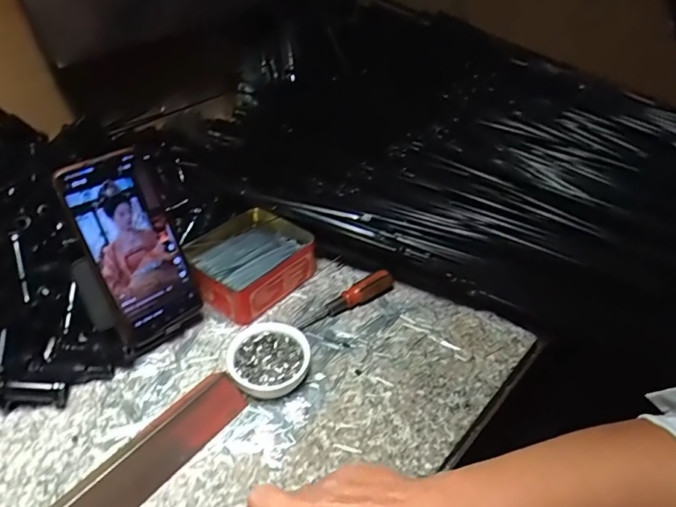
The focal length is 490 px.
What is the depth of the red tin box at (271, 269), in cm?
54.3
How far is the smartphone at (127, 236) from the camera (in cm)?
44.0
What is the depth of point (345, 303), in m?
0.511
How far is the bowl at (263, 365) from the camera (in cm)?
44.9
